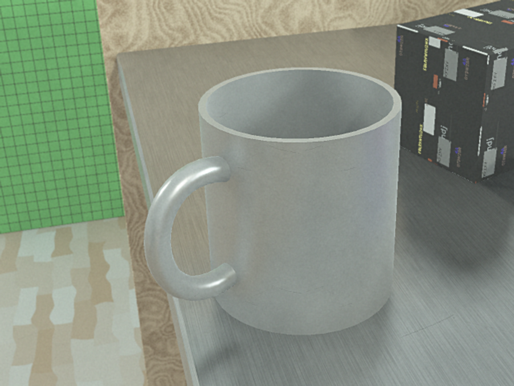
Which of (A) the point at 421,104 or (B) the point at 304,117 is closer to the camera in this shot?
(B) the point at 304,117

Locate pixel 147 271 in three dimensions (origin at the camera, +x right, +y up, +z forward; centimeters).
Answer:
(-10.6, -7.6, 76.2)

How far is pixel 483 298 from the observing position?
337mm

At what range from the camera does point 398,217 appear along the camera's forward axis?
400 mm

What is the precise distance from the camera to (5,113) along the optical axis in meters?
1.68

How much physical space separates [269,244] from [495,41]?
0.622 feet

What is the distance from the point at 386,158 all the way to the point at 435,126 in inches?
6.02

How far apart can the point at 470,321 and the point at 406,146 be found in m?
0.17

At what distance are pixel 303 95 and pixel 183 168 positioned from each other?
0.09 m

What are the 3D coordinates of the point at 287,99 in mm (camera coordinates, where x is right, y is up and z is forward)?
(14, 42, 354)

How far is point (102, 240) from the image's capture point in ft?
5.79

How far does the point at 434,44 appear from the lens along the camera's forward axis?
0.42 meters

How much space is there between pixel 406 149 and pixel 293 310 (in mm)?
187

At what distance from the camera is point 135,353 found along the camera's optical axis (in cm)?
141.3

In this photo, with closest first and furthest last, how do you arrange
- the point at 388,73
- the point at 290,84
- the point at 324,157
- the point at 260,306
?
1. the point at 324,157
2. the point at 260,306
3. the point at 290,84
4. the point at 388,73

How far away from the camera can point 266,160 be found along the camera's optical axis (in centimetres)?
28.5

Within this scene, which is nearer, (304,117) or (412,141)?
(304,117)

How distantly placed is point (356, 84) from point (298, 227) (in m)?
0.08

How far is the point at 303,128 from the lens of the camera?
1.184 feet

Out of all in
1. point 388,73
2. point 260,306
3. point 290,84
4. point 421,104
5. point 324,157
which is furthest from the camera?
point 388,73

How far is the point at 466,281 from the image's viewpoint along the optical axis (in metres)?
0.35

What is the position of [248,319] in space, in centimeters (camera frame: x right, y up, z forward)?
(-0.3, -5.2, 32.5)

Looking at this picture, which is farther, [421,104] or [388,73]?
[388,73]
